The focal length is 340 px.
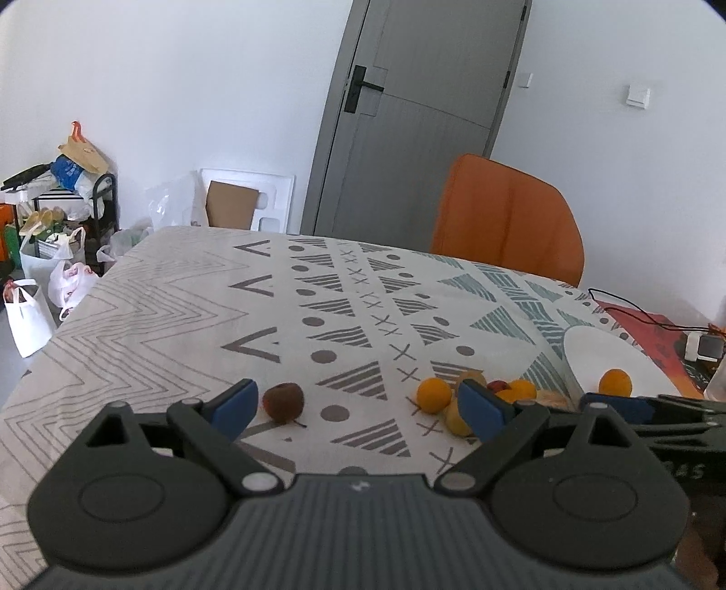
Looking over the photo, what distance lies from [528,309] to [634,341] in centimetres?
20.0

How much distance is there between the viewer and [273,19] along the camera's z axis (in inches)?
41.31

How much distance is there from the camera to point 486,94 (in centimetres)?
138.9

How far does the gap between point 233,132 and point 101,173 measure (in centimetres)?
66.8

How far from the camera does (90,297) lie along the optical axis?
0.229 meters

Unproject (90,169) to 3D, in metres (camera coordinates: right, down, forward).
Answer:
(-1.223, -0.608, 1.071)

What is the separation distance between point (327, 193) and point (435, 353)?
4.666 feet

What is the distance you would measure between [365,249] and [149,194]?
1326 millimetres

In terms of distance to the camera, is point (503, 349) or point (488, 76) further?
point (488, 76)

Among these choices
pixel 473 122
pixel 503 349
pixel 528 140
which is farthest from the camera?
pixel 473 122

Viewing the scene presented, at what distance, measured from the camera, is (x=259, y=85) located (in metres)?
1.218

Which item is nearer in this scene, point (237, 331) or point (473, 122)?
point (237, 331)

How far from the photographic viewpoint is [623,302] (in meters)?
0.618

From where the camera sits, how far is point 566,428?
79mm

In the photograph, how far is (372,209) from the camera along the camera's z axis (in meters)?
1.640

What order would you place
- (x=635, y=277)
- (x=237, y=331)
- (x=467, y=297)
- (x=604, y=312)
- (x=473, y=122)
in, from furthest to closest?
(x=473, y=122), (x=635, y=277), (x=604, y=312), (x=467, y=297), (x=237, y=331)

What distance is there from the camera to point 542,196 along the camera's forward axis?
2.477 feet

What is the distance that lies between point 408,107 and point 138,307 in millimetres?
1528

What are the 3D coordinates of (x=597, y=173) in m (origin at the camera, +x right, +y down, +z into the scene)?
(0.851, -0.465, 0.925)

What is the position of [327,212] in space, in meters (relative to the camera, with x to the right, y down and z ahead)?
(-0.162, -0.444, 1.609)

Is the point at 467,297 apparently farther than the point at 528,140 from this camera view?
No

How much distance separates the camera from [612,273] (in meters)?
0.881

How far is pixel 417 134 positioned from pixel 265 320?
1498mm
